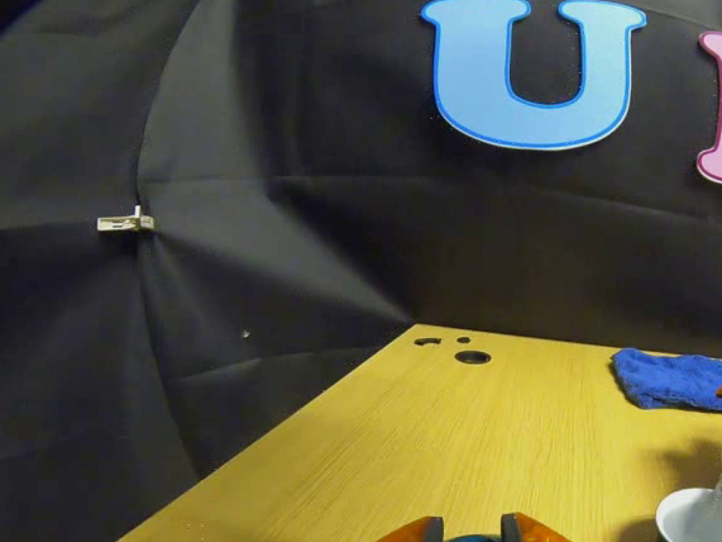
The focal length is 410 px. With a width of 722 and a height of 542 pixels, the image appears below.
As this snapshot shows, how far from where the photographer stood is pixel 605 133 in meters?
0.468

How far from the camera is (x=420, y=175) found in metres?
0.613

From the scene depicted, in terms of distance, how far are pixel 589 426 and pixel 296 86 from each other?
721mm

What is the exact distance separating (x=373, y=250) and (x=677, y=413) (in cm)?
54.4

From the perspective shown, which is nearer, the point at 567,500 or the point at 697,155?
the point at 567,500

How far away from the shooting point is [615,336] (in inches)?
21.86

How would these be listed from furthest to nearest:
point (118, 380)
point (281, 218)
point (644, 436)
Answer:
point (281, 218)
point (118, 380)
point (644, 436)

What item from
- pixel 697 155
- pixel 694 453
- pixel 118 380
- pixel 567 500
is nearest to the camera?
pixel 567 500

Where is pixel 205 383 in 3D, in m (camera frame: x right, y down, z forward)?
(-0.277, 0.201, 0.634)

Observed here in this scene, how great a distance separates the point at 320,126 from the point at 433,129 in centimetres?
19.3

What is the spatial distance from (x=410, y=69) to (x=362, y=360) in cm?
59.0

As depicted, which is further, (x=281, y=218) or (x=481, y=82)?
(x=281, y=218)

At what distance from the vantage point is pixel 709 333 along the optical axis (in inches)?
18.34

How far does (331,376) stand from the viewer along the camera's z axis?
0.755 m

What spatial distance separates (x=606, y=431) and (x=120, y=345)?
661 mm

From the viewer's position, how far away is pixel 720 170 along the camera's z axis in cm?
40.0

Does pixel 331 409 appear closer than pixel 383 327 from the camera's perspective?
Yes

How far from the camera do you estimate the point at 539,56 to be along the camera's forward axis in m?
0.476

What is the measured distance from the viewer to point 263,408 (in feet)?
2.322

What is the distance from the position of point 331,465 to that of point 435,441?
105mm

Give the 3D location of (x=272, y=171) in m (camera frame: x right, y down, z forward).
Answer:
(-0.161, -0.198, 0.680)

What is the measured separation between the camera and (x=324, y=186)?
681 millimetres

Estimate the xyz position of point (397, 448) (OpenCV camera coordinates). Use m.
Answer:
(0.027, 0.181, 0.329)
